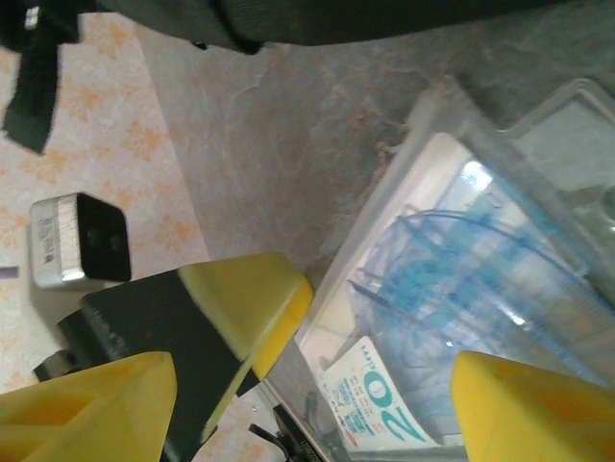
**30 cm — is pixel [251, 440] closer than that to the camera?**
nope

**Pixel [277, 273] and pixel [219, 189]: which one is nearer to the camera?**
Should be pixel [277, 273].

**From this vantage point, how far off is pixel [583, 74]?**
6.5 cm.

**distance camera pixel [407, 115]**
It's 10.6 cm away.

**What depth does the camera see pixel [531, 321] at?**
Pixel [531, 321] sits about 9.1 cm away.

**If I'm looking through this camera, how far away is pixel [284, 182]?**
20.1 cm from the camera.

